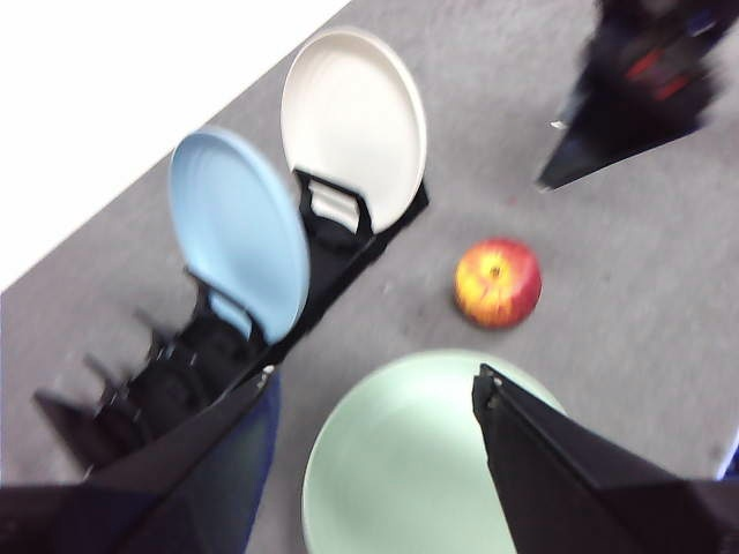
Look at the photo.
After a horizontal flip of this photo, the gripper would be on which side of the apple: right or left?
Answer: right
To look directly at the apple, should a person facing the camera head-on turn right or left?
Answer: left
